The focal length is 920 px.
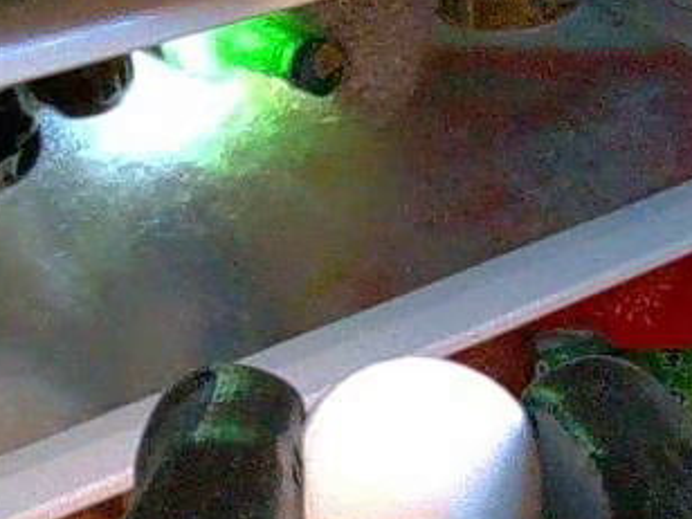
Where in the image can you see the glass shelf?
(365, 311)

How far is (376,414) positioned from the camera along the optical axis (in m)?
0.097

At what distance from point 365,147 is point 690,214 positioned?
0.562 ft

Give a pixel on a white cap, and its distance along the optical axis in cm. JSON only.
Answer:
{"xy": [421, 477], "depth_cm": 9.2}

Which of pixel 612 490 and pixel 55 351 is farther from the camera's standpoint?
pixel 55 351

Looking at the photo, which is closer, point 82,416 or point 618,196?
point 82,416

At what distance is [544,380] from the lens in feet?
0.318

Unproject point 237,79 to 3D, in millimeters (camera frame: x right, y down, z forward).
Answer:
(-65, -106, 566)

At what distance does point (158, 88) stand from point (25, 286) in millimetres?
180

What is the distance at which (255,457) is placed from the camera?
0.079m

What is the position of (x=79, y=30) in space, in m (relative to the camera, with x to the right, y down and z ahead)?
(-0.065, -0.055, 0.231)

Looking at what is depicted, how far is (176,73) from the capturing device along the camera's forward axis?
1.907ft

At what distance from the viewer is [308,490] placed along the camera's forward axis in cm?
9.3

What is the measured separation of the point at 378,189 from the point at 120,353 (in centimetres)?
15.4

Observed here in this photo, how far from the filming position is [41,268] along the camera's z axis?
446 mm

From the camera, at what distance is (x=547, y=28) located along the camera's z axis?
1.904 feet

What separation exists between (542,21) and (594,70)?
65 mm

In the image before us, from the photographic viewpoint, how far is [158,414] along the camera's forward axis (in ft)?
0.305

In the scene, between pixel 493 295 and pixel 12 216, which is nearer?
pixel 493 295
